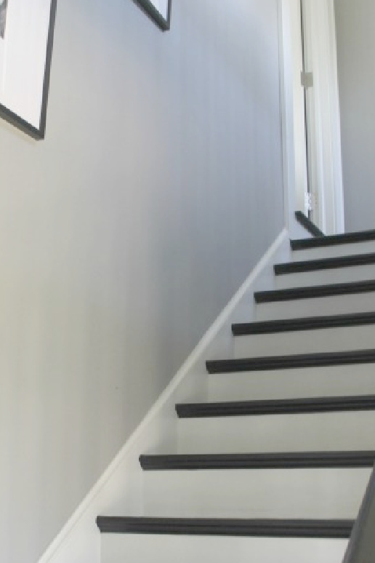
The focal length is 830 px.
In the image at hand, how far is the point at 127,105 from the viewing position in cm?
276

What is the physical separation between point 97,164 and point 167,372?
764 mm

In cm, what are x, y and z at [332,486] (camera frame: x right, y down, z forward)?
(39, 55, 226)

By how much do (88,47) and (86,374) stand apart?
99cm

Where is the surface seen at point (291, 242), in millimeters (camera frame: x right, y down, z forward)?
(510, -190, 4194)

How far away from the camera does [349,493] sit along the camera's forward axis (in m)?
2.23

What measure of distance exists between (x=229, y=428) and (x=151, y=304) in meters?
0.49

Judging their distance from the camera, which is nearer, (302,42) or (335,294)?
(335,294)

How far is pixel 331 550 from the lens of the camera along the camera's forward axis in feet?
6.57

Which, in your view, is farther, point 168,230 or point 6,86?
point 168,230

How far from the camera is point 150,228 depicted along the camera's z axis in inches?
112

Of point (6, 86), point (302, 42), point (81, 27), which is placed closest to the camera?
point (6, 86)

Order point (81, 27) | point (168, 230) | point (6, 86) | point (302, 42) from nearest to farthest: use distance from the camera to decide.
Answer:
point (6, 86) < point (81, 27) < point (168, 230) < point (302, 42)

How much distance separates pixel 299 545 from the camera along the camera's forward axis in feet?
6.68

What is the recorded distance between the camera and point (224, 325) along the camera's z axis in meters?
3.35

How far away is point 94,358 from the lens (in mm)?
2417

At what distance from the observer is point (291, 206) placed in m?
4.30

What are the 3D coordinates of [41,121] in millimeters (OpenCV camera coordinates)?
(-391, -427, 2223)

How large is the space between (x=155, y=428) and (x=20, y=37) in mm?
1271

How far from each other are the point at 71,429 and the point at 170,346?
2.35 feet

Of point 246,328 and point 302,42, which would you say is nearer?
point 246,328

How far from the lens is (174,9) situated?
3235 mm

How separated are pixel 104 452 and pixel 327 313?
55.7 inches
